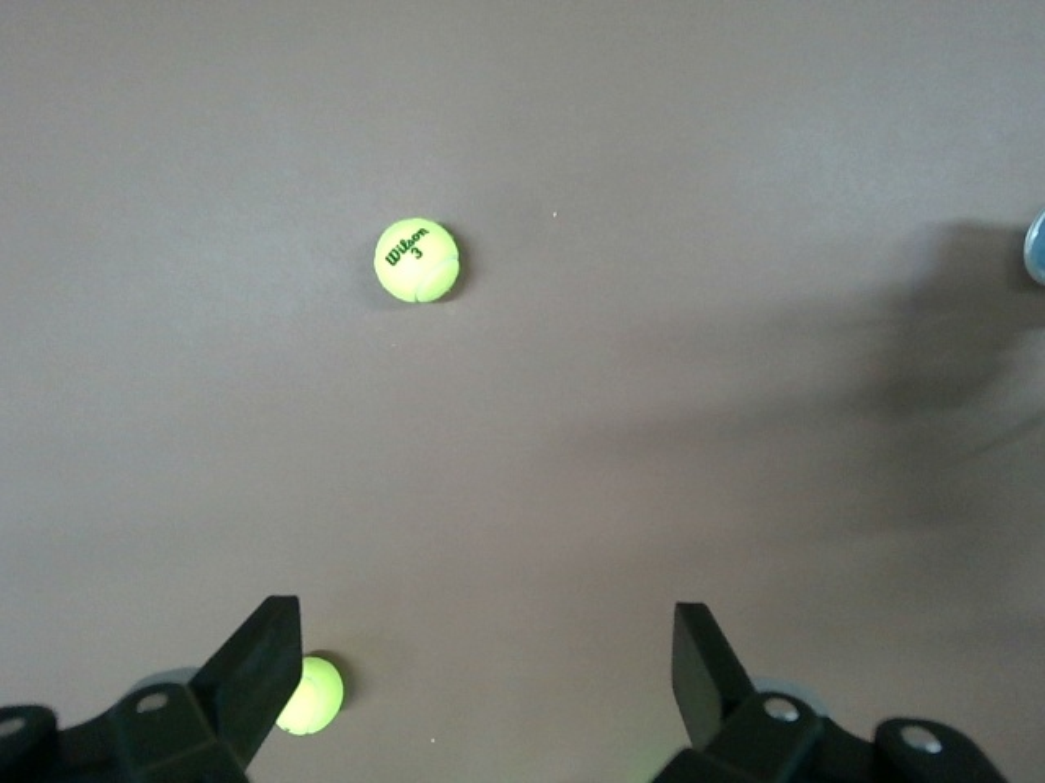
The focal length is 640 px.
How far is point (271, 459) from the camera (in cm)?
58.9
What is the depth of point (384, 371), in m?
0.573
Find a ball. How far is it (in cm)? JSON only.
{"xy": [415, 256], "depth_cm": 49.6}
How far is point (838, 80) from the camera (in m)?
0.528
